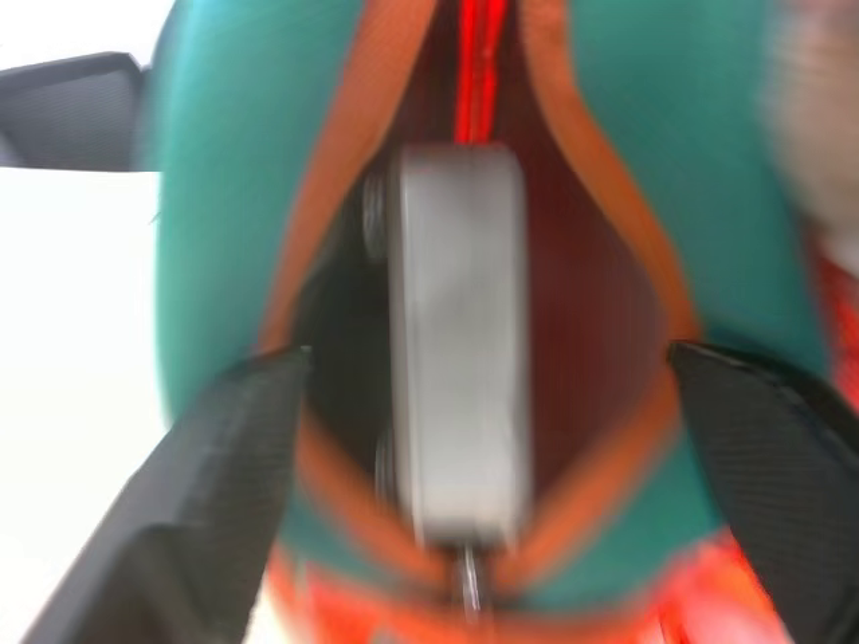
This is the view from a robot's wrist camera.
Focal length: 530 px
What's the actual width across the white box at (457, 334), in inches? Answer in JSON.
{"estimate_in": 1.0}

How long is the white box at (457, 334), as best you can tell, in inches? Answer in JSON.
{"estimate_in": 3.0}

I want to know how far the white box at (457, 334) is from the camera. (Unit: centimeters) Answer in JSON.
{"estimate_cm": 9.5}

